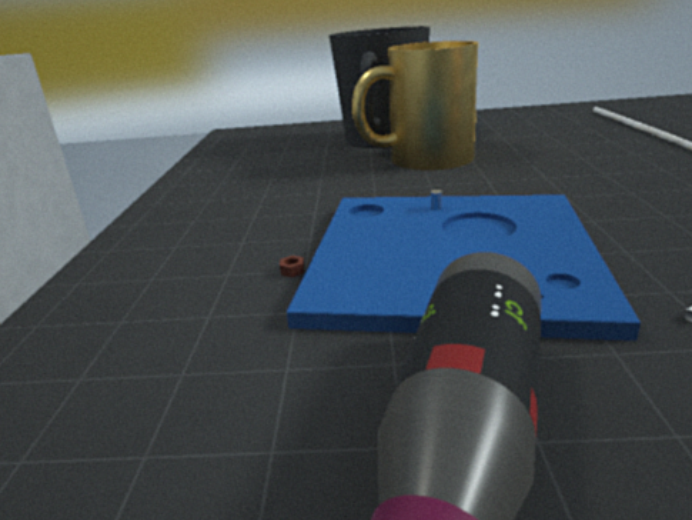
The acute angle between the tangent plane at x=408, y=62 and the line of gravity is 0 degrees.
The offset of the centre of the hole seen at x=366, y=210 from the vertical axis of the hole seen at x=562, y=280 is 5.5 inches.
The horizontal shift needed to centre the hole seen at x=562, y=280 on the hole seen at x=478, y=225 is 2.9 inches.
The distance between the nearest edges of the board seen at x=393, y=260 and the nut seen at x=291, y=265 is 0.2 inches.
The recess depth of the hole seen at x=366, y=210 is 0.2 inches.
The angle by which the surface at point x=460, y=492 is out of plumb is 62 degrees.
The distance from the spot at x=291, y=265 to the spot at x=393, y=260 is 2.2 inches.
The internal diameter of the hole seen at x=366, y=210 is 0.9 inches.
